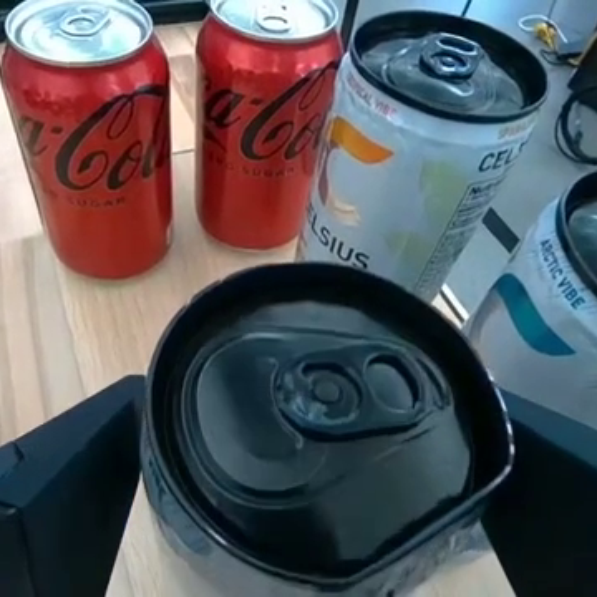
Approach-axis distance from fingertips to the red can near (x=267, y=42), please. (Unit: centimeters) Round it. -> 14 centimeters
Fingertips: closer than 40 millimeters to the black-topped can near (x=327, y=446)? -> yes
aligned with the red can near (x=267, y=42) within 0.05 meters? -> no
